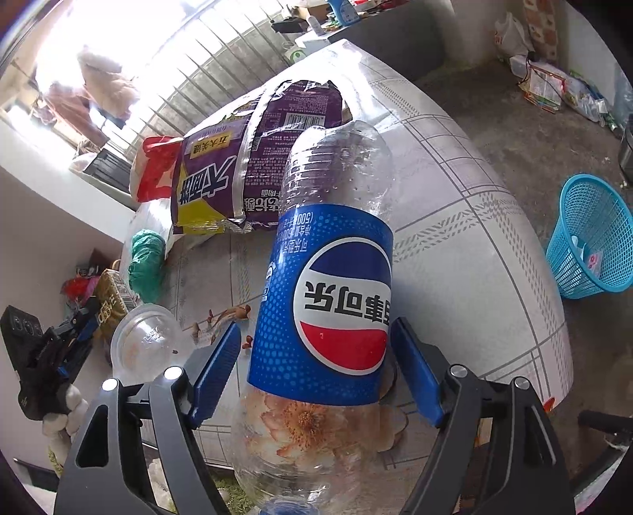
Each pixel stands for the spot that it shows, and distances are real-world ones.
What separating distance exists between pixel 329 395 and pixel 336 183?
0.275 feet

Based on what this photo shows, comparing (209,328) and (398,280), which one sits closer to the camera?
(398,280)

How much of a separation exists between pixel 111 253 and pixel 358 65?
59.79 inches

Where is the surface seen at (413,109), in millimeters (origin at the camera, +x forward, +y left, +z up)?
(180, -90, 141)

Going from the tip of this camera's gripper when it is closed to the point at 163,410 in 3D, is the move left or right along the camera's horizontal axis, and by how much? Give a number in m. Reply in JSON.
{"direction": "left", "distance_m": 0.046}

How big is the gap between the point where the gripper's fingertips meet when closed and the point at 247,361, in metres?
0.074

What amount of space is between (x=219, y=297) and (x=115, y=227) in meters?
1.380

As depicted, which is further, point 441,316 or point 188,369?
point 441,316

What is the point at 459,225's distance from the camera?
4.92 inches

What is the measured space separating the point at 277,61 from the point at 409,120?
7.570ft

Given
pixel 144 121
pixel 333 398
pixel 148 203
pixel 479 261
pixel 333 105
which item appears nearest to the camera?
pixel 333 398

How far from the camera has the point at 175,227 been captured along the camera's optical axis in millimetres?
223

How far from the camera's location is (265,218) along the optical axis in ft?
0.575

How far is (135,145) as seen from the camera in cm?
178.4

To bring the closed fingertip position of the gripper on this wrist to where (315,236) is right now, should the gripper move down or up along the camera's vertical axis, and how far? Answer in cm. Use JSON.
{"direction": "up", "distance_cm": 4.6}

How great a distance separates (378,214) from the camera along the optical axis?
3.98 inches

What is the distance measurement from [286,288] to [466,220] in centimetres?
11.1

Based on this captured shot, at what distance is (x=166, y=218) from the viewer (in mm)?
369

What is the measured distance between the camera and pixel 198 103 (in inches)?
69.09

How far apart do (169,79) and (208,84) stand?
394mm

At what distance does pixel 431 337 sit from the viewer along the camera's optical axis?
0.112 m

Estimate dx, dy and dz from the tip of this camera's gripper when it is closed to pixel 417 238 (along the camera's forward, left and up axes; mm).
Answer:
(7, -60, 51)

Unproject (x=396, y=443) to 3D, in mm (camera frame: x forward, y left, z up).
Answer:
(97, -43, -96)

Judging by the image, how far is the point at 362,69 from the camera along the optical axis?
24.9cm

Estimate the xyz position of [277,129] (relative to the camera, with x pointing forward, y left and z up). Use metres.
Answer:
(0.181, 0.031, 0.111)

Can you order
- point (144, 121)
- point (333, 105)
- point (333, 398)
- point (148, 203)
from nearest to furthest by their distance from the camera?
point (333, 398) < point (333, 105) < point (148, 203) < point (144, 121)

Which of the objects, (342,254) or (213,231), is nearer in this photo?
(342,254)
